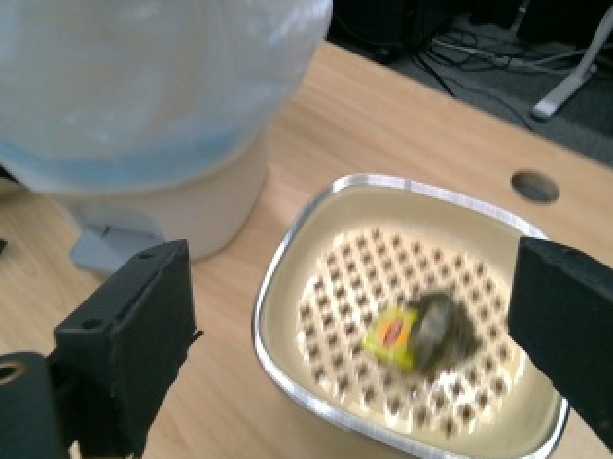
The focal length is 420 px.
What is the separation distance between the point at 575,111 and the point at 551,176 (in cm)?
153.9

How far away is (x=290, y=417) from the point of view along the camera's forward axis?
0.287 metres

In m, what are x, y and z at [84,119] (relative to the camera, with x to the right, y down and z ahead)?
(-0.116, -0.058, 0.224)

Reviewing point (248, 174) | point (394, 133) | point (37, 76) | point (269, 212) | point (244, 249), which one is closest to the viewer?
point (37, 76)

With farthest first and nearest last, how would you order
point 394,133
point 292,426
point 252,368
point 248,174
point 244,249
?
point 394,133
point 244,249
point 248,174
point 252,368
point 292,426

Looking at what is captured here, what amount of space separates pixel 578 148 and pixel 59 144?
1.746m

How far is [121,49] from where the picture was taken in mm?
200

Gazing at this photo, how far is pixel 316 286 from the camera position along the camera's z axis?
23.7cm

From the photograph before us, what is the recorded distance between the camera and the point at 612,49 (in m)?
1.806

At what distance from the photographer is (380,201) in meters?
0.253

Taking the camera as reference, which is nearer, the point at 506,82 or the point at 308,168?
the point at 308,168

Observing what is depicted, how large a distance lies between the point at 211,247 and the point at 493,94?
5.602ft

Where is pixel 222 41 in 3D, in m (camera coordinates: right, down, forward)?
(-0.044, -0.098, 0.222)

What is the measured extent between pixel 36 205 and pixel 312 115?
29.9 centimetres

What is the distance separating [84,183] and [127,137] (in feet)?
0.148

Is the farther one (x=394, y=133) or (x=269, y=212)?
(x=394, y=133)

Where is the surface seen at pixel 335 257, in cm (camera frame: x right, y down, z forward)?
(1.7, 1.6, 24.7)

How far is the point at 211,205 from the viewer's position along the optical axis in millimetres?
321

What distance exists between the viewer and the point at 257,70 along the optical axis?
0.249m

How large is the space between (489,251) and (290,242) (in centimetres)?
11.5

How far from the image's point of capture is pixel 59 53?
197 mm

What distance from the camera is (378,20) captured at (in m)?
1.701

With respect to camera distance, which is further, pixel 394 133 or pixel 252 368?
pixel 394 133
